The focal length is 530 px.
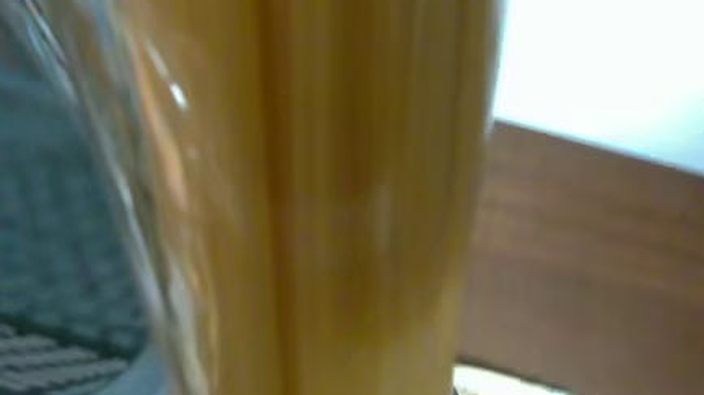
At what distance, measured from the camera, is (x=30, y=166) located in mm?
485

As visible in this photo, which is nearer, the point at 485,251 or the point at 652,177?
the point at 485,251

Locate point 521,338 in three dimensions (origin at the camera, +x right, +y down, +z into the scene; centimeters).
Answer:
(16.0, 13.4, 51.6)

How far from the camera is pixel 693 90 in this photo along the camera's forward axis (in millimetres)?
474

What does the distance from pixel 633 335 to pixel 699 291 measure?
0.092 m

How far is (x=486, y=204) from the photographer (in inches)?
22.01

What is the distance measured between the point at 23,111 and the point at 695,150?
68.7 cm

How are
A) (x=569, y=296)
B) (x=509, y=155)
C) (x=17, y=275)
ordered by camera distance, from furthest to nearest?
(x=509, y=155) > (x=569, y=296) > (x=17, y=275)

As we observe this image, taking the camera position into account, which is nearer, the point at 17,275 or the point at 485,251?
the point at 17,275

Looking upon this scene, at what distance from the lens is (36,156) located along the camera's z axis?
48.8 centimetres

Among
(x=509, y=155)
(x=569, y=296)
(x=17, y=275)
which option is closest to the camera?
(x=17, y=275)

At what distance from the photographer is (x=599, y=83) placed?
50.0cm

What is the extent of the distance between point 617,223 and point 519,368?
0.191 m

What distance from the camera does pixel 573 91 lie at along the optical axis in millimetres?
520

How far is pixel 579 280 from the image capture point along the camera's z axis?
0.543m

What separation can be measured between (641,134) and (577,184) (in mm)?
81

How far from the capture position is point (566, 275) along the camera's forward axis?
0.542 metres

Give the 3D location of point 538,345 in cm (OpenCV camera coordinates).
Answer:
(17.7, 14.0, 51.6)

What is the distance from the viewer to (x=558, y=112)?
1.834ft

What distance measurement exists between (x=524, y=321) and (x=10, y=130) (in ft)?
1.740

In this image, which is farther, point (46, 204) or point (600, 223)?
point (600, 223)

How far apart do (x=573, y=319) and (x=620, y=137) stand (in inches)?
7.98

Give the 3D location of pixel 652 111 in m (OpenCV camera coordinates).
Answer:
(0.292, -0.084, 0.517)
